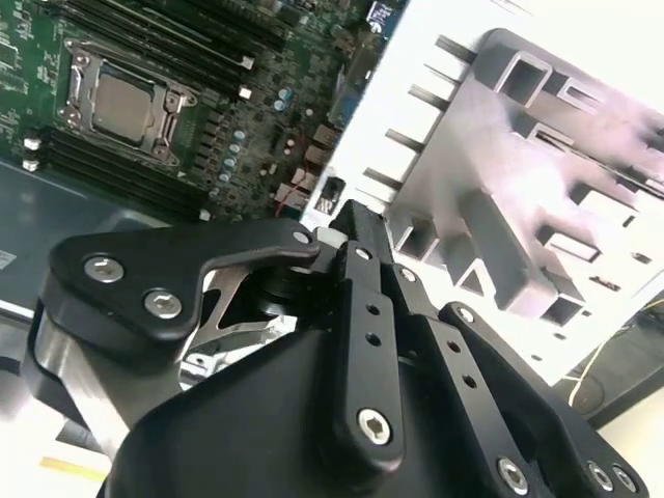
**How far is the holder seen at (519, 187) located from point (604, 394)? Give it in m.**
Approximately 1.805 meters.

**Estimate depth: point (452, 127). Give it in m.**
Approximately 0.340 meters.

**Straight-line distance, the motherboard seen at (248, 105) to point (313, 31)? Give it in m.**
Approximately 0.074 meters.

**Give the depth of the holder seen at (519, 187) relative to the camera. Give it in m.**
Approximately 0.364 meters.

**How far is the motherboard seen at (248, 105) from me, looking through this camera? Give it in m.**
Approximately 0.324 meters.

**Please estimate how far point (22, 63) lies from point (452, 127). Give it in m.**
Approximately 0.343 meters.

